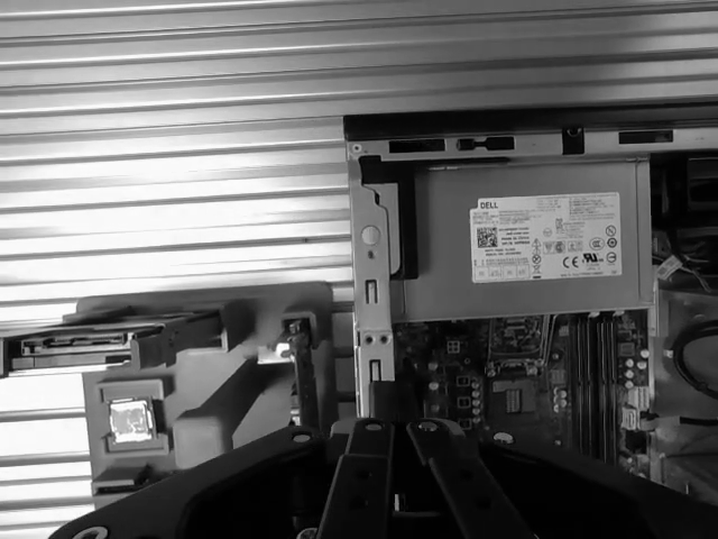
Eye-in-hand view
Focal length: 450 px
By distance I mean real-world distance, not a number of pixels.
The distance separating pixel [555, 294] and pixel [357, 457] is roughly 17 cm.
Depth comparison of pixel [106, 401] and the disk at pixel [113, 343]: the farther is pixel [106, 401].
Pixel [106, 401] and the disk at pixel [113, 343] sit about 18 cm from each other.
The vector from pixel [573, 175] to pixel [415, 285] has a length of 10 cm.
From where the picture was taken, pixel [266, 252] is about 38 cm away.
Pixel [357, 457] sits 10 cm from the camera.
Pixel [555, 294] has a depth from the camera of 23 cm.
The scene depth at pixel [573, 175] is 22 cm.
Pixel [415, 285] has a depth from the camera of 22 cm.
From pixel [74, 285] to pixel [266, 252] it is 17 cm.
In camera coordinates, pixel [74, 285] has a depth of 38 cm.
